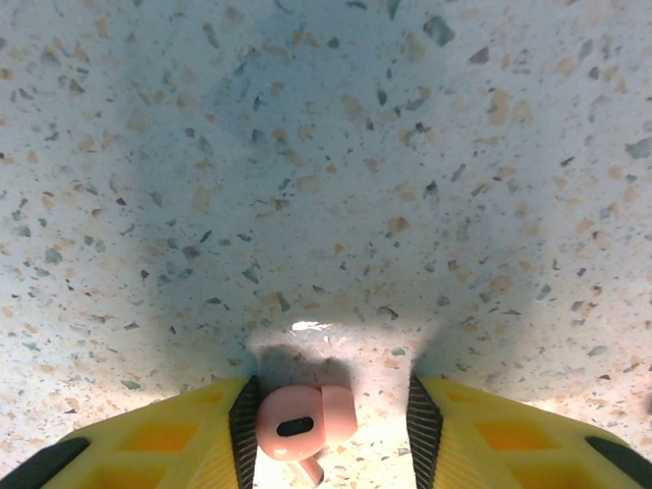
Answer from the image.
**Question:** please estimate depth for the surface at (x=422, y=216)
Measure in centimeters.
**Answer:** 7.4

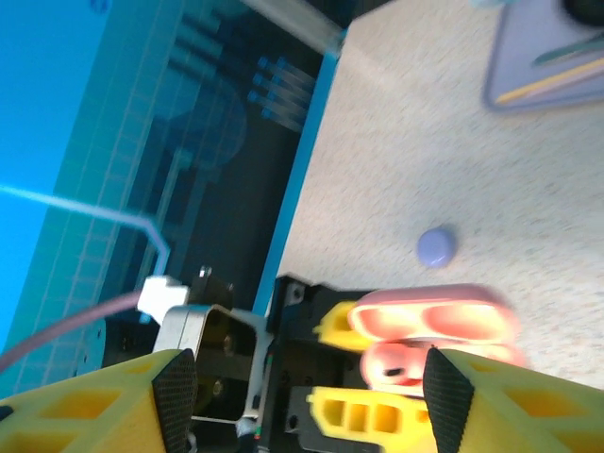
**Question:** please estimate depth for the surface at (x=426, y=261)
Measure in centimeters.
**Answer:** 45.5

